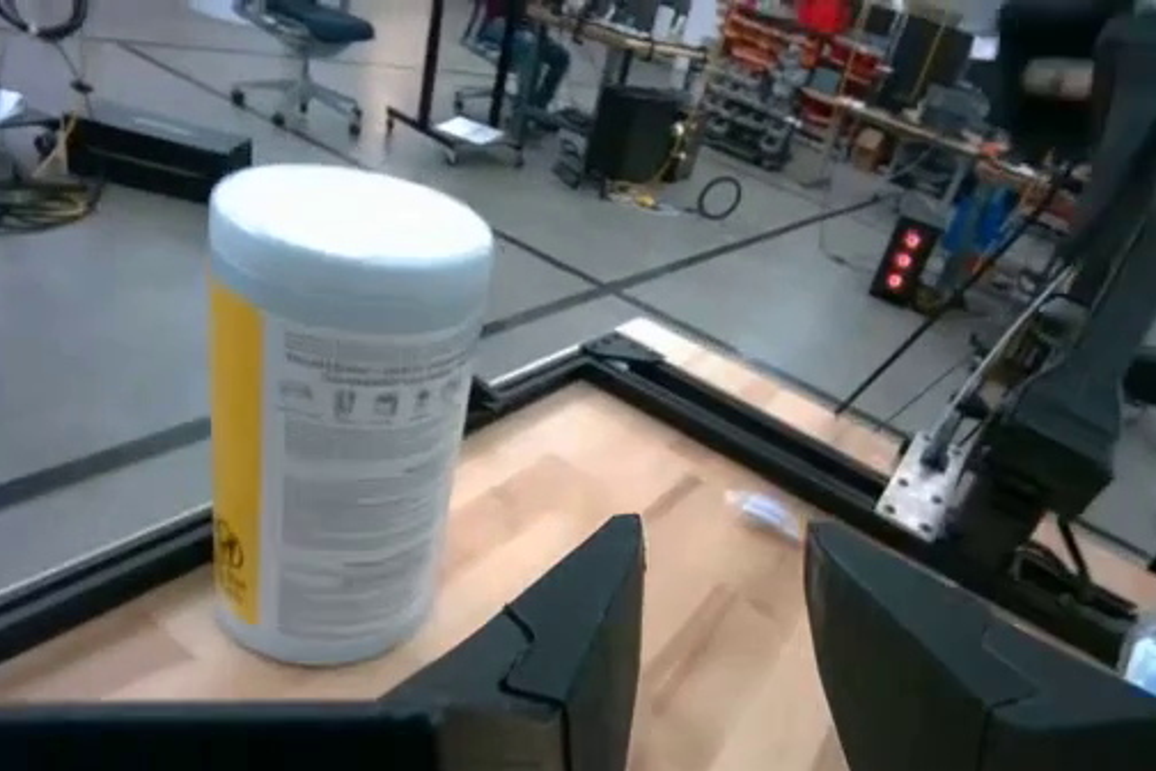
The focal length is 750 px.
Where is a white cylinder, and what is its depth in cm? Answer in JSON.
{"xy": [347, 414], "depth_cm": 28.4}
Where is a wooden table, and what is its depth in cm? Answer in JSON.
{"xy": [698, 572], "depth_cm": 49.5}
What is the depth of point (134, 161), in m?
2.729
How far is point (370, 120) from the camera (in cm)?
409.2
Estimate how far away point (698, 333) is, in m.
2.983
